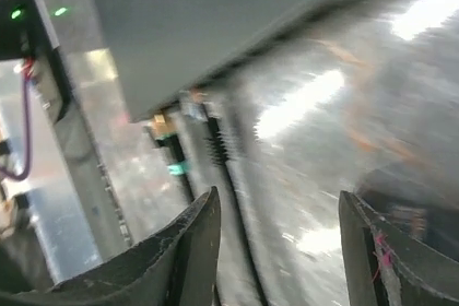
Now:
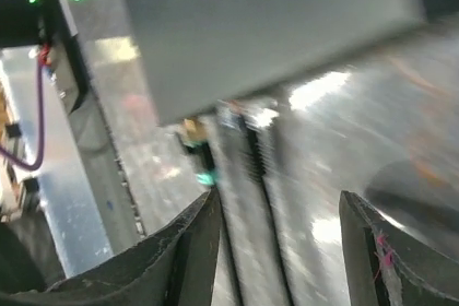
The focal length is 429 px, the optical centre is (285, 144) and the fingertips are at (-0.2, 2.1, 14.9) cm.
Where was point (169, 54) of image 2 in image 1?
[136, 53]
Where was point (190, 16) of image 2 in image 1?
[150, 16]
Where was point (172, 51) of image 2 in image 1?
[137, 51]
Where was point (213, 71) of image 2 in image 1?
[171, 63]
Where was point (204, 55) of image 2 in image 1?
[164, 49]
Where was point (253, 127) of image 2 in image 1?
[213, 115]
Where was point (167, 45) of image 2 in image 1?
[133, 45]
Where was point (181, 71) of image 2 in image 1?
[146, 68]
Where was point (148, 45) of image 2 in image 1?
[116, 46]
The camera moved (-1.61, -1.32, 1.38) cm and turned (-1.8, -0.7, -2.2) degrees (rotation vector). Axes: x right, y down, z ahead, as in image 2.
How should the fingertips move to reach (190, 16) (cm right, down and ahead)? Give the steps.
In image 1: (150, 16)
Lens distortion: small
Without the rotation = (150, 16) rotated by (1.8, 0.7, 2.2) degrees = (160, -3)
Shift in x = 160 − 190 = -30 px
Pixels from centre = 160 − 285 = -125 px
Depth = (focal length × move right − pixels from centre × move ahead) ÷ shift = (429 × (-1.61) − (-125) × 1.38) ÷ (-30) = (-690.69 − (-172.5)) ÷ (-30) = -518.19 ÷ (-30) = 17.3 cm
Right of the camera = (x − centre x) × depth ÷ focal length = (190 − 285) × 17.3 ÷ 429 = -3.8 cm
Down from the camera = (y − centre y) × depth ÷ focal length = (16 − 144) × 17.3 ÷ 429 = -5.2 cm
Offset = (right, down, depth) − fingertips = (-3.8, -5.2, 17.3) − (-0.2, 2.1, 14.9) = (-3.6, -7.3, 2.4) cm
Would closing now pinch that exact spot? no
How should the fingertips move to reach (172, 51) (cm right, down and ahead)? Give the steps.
In image 1: (137, 51)
Lens distortion: small
Without the rotation = (137, 51) rotated by (1.8, 0.7, 2.2) degrees = (146, 32)
Shift in x = 146 − 172 = -26 px
Pixels from centre = 146 − 285 = -139 px
Depth = (focal length × move right − pixels from centre × move ahead) ÷ shift = (429 × (-1.61) − (-139) × 1.38) ÷ (-26) = (-690.69 − (-191.82)) ÷ (-26) = -498.87 ÷ (-26) = 19.2 cm
Right of the camera = (x − centre x) × depth ÷ focal length = (172 − 285) × 19.2 ÷ 429 = -5.1 cm
Down from the camera = (y − centre y) × depth ÷ focal length = (51 − 144) × 19.2 ÷ 429 = -4.2 cm
Offset = (right, down, depth) − fingertips = (-5.1, -4.2, 19.2) − (-0.2, 2.1, 14.9) = (-4.9, -6.3, 4.3) cm
Would closing now pinch that exact spot? no
